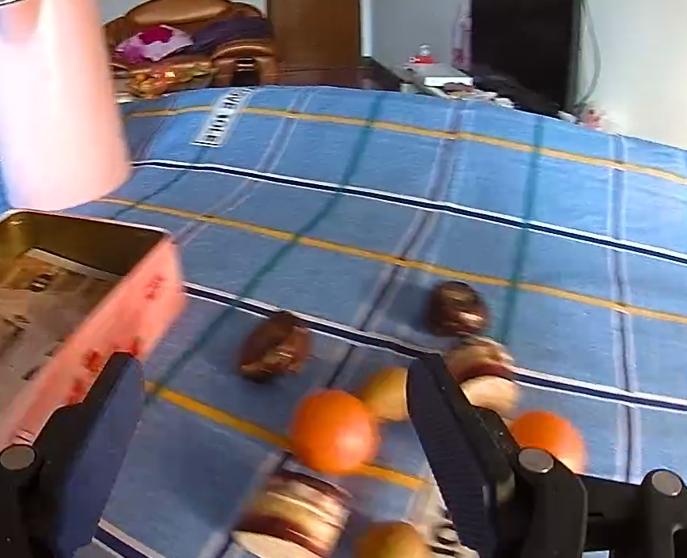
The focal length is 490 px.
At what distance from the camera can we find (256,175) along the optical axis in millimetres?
426

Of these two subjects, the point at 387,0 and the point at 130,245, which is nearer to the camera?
the point at 130,245

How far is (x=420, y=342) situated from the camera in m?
0.26

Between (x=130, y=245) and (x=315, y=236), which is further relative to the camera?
(x=315, y=236)

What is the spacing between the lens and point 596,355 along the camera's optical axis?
0.25m

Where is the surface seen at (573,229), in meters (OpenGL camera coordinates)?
(0.183, 0.035, -0.353)

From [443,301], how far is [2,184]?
18.07 inches

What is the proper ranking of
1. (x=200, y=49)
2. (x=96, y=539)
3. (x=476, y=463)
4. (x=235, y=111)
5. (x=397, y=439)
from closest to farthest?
(x=476, y=463) → (x=96, y=539) → (x=397, y=439) → (x=235, y=111) → (x=200, y=49)

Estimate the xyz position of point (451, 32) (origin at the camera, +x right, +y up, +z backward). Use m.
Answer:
(0.673, 1.410, -2.539)

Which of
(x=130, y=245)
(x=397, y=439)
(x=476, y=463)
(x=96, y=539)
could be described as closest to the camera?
(x=476, y=463)

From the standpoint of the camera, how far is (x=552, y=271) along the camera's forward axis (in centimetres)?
31.7

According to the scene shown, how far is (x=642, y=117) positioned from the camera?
1.27 m

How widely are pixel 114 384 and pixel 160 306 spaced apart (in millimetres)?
173

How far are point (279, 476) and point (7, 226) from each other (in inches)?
10.59

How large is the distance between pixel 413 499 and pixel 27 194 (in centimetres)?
41.3

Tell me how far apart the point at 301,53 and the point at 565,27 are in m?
3.23

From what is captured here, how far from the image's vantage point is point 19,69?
31.5cm

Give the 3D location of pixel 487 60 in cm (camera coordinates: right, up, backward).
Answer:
(64.7, 91.4, -187.8)

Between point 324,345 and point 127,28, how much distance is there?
12.654 ft

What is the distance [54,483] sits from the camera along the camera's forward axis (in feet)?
0.21

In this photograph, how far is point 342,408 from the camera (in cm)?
19.1

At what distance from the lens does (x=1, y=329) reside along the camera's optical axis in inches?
9.94

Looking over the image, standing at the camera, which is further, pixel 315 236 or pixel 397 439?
pixel 315 236
